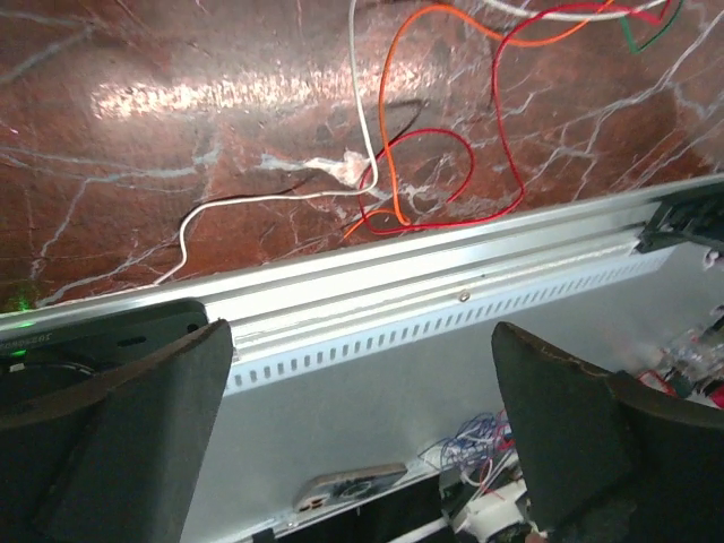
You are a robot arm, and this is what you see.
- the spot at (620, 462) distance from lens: 3.0 in
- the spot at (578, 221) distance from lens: 14.8 in
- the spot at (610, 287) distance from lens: 19.2 in
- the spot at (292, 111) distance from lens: 8.4 in
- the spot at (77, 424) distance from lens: 2.7 in
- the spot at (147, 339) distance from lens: 10.4 in
